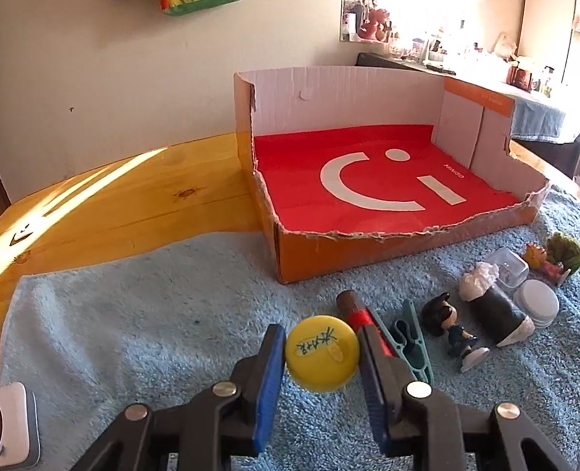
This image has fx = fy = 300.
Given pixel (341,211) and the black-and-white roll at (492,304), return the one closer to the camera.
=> black-and-white roll at (492,304)
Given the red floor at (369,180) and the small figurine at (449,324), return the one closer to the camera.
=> small figurine
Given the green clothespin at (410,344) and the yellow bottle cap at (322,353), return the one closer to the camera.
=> yellow bottle cap
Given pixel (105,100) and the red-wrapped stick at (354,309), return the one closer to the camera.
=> red-wrapped stick at (354,309)
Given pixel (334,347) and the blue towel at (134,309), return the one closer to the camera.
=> pixel (334,347)
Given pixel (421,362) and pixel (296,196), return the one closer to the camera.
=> pixel (421,362)
